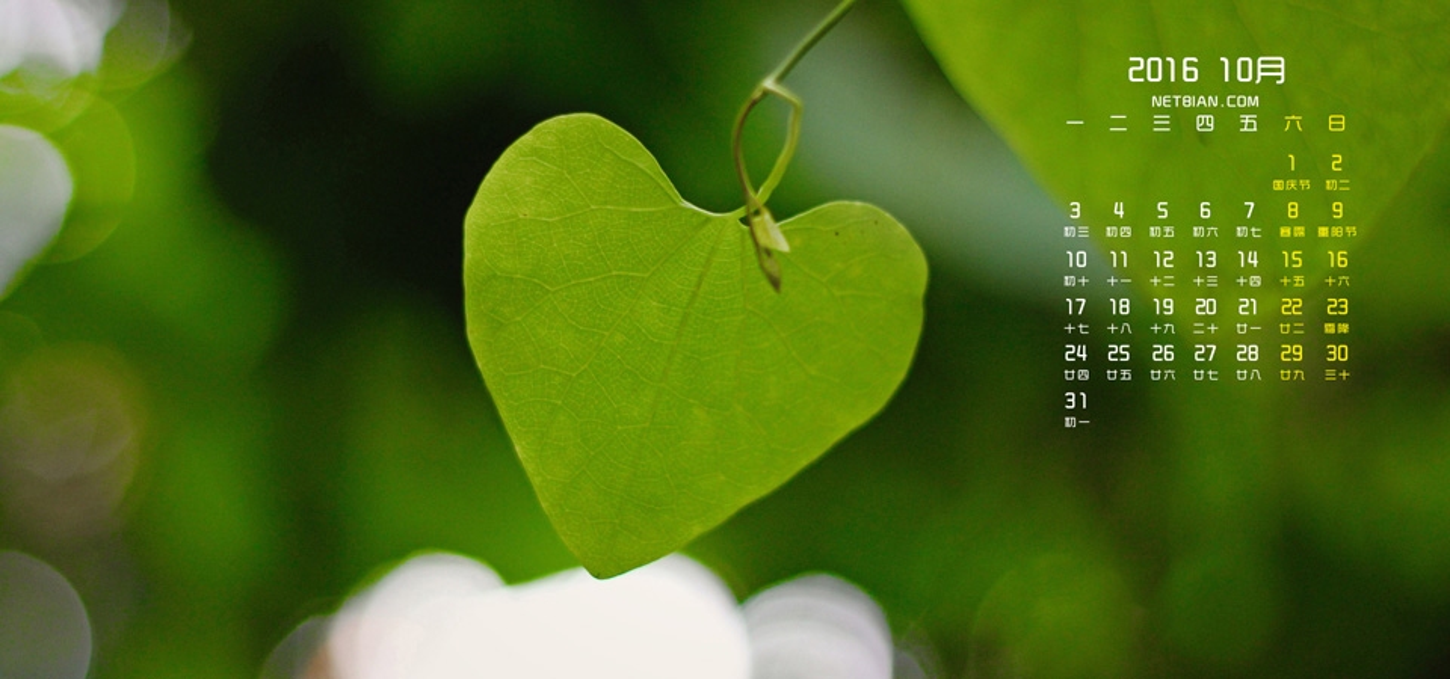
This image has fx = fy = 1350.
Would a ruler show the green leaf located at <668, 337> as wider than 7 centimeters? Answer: no
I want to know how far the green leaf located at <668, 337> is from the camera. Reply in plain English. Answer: From where the picture was taken, the green leaf located at <668, 337> is about 17 centimeters away.
